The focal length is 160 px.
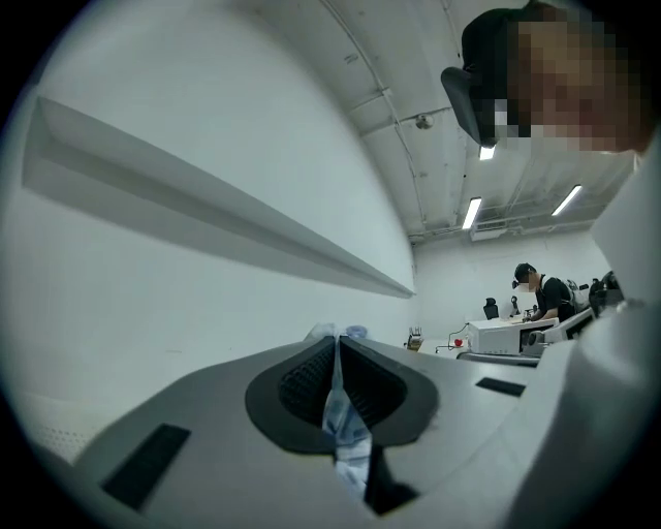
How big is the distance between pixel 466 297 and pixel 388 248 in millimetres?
3780

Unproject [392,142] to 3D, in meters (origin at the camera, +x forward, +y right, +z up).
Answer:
(1.500, 0.704, 1.439)

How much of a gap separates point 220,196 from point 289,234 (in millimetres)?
291

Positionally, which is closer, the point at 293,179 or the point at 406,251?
the point at 293,179

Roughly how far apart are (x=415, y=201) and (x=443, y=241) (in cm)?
229.5

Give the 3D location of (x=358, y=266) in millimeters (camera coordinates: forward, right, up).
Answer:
(1077, 179, -17)

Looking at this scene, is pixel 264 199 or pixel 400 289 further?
pixel 400 289

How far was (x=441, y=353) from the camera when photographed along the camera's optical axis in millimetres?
1039

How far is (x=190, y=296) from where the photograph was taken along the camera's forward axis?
330 mm

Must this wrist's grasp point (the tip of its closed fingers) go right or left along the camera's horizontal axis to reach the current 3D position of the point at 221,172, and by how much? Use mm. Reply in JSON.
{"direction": "left", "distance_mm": 278}

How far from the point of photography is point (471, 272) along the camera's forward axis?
11.571 feet

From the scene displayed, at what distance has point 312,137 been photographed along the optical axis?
0.649 m

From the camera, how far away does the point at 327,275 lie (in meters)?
0.875

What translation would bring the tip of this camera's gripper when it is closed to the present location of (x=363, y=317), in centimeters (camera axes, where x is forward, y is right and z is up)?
(109.6, 23.2, -38.3)

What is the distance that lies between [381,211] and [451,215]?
2.716 metres

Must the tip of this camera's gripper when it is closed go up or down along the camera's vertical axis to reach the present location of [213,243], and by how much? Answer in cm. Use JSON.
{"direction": "up", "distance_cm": 11.5}

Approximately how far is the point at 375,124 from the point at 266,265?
1820 millimetres

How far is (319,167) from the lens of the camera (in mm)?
670

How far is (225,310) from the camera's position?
409 mm

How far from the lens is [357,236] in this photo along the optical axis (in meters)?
0.928

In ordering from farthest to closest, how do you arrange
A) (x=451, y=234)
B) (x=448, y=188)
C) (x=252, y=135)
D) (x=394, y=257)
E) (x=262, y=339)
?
1. (x=451, y=234)
2. (x=448, y=188)
3. (x=394, y=257)
4. (x=262, y=339)
5. (x=252, y=135)

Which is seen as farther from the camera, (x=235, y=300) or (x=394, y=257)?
(x=394, y=257)

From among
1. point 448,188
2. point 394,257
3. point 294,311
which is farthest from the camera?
point 448,188

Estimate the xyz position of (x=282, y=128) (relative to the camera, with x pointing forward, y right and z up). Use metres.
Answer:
(0.480, -0.198, 0.528)

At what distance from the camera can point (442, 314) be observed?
3700mm

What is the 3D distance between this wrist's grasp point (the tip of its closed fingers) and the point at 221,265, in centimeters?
46.7

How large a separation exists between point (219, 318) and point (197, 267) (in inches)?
6.41
